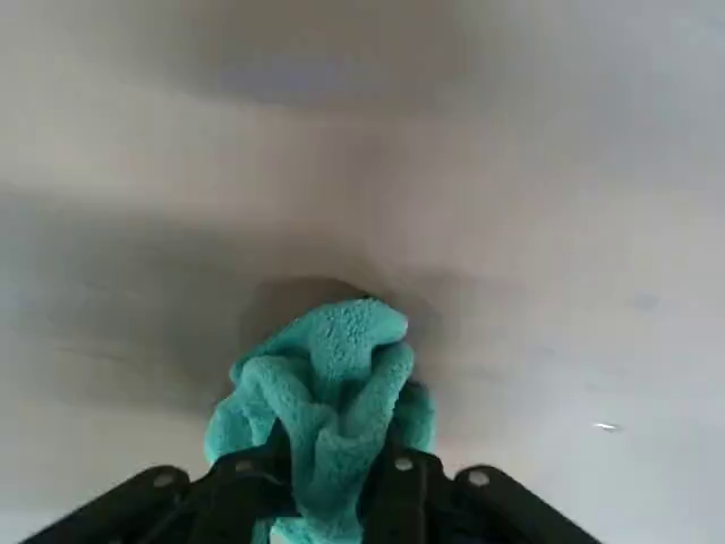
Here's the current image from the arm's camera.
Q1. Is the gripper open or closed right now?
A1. Closed, pinching something.

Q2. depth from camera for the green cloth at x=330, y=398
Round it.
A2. 13 cm

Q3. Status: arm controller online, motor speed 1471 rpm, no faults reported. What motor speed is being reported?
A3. 1471 rpm

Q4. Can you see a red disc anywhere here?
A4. No, there isn't one.

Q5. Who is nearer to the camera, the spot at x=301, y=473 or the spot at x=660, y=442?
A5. The spot at x=301, y=473

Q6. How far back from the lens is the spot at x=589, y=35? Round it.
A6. 11 cm

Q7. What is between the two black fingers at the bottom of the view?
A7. A crumpled teal cloth.

